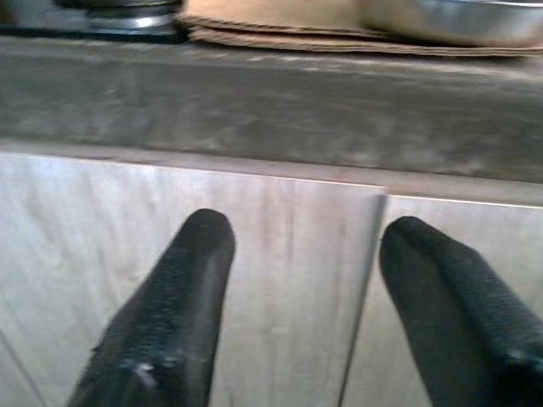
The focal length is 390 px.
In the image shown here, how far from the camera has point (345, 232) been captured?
1.094 feet

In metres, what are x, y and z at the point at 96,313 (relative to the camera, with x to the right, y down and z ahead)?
(-0.205, 0.129, 0.466)

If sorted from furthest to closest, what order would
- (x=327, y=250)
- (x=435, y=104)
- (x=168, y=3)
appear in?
(x=168, y=3) > (x=327, y=250) > (x=435, y=104)

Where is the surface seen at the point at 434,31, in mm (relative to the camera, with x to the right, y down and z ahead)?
(114, -120, 271)

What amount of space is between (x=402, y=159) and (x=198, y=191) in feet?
0.545

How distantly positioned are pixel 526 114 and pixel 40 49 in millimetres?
346

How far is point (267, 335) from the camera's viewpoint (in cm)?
43.3

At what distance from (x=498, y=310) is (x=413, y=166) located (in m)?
0.242

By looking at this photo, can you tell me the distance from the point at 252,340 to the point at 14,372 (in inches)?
15.92

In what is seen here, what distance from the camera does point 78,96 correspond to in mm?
299

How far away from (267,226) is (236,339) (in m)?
0.171

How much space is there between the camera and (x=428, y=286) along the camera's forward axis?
3.03 inches

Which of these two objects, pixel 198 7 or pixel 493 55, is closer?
pixel 493 55

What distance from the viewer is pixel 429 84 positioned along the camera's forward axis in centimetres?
25.5

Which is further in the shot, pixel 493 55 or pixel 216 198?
pixel 216 198

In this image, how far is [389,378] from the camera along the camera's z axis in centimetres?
44.0

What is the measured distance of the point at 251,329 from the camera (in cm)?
43.2

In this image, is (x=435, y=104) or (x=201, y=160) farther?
(x=201, y=160)

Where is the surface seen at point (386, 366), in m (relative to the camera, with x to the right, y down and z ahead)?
(0.124, 0.175, 0.427)

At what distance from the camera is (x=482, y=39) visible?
0.266 meters

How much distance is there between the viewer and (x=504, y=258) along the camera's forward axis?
1.057ft

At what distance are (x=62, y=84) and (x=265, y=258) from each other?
8.63 inches

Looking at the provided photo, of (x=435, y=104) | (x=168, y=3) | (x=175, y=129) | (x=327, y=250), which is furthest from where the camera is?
(x=168, y=3)
